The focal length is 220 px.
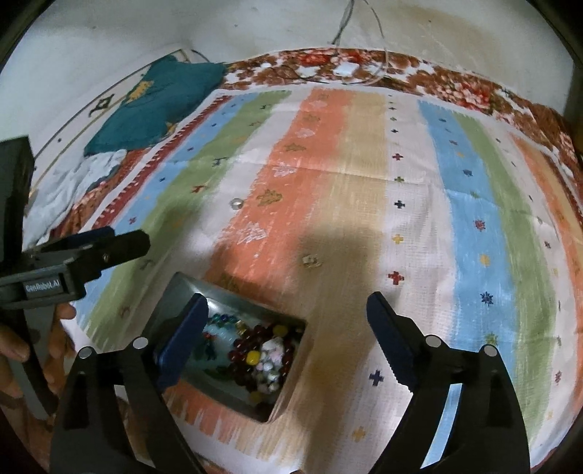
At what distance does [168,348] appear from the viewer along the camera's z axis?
0.068 metres

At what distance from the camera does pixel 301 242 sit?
283 millimetres

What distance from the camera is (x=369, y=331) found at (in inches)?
8.06

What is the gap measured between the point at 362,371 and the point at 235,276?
18.1cm

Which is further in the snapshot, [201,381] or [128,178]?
[128,178]

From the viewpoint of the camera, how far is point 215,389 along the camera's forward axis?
18.6 cm

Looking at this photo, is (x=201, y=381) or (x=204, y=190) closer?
(x=201, y=381)

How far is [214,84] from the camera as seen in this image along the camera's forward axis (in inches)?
28.17

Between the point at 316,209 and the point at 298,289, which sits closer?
the point at 298,289

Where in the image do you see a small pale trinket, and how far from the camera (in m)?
(312,260), 0.266 m

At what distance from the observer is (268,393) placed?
0.172 m

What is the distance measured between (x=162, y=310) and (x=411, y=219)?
32.2 centimetres

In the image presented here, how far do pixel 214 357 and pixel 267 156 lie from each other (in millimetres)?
344

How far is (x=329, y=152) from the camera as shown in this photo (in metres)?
0.386

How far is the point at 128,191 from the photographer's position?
431 mm

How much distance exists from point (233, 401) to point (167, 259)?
0.714ft

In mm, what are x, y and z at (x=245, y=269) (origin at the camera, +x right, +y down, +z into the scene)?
(-55, 38, 270)

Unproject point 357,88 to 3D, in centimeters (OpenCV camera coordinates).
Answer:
(20.5, -46.2, 55.5)

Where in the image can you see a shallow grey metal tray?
(190,292)
